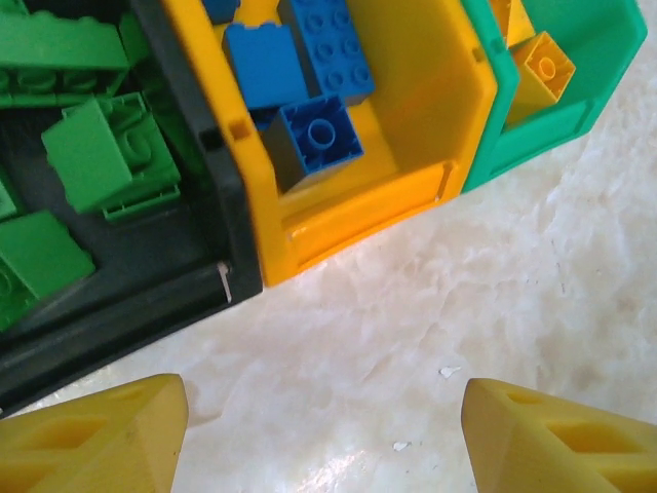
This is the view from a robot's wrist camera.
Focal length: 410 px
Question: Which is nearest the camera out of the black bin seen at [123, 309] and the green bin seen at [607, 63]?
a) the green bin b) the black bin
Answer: b

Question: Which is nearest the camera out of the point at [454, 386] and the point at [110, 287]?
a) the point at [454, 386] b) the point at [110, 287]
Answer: b

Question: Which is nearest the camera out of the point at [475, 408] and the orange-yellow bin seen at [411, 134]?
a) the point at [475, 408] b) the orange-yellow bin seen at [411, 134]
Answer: a

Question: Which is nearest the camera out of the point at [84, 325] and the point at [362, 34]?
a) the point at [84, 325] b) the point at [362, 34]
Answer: a

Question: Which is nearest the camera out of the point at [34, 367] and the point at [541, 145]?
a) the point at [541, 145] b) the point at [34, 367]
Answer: b

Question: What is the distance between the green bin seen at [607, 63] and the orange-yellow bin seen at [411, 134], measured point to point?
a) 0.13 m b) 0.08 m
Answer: a

